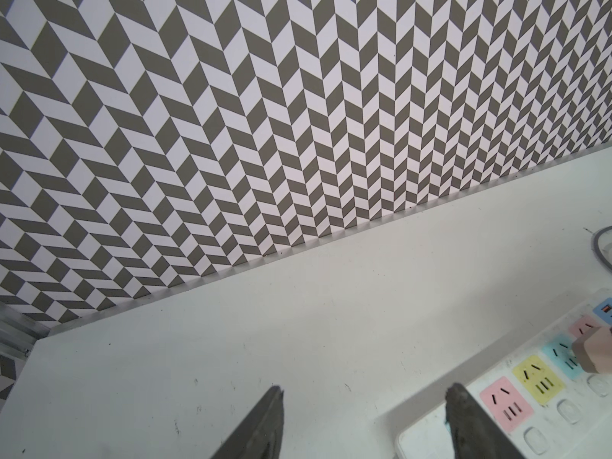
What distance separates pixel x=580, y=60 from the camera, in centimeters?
Around 38 centimeters.
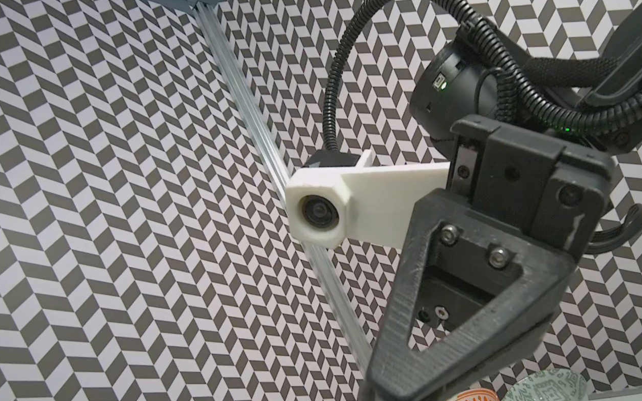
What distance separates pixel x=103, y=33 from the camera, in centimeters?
Around 66 centimeters.
